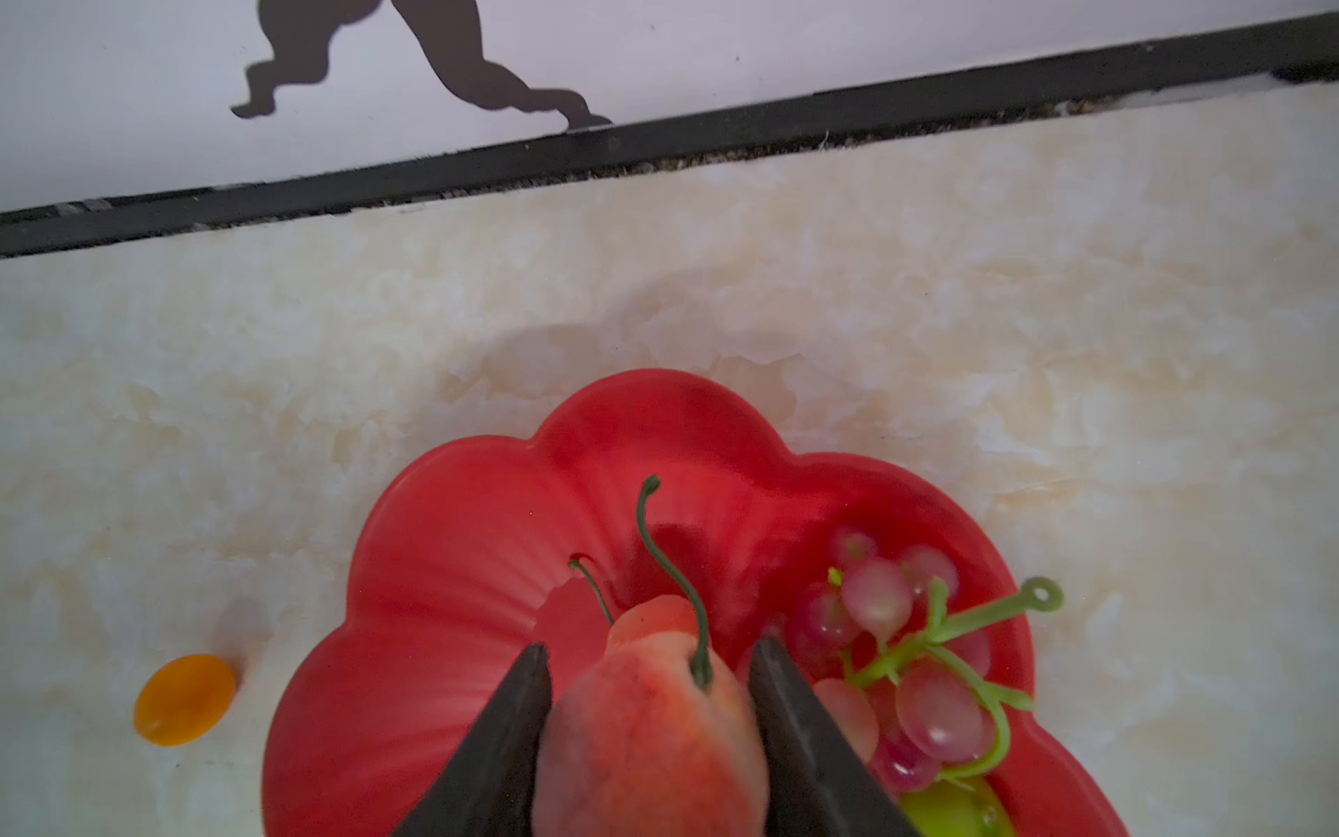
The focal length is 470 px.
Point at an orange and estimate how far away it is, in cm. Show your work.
Location: (183, 702)
Endpoints: (159, 669), (208, 730)
Apparent size = sqrt((208 - 159)**2 + (730 - 669)**2) = 78 px
True size ~ 3.2 cm
Distance = focal length * true size / apparent size = 470 * 3.2 / 78 = 19.3 cm
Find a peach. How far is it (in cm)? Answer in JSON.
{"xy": [653, 762], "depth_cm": 7.1}
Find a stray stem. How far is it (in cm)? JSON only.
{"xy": [699, 664], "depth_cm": 8.4}
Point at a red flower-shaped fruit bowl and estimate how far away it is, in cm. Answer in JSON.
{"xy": [462, 582], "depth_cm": 18.4}
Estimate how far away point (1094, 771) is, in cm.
15.9
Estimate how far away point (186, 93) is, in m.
0.239
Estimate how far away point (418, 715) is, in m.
0.185
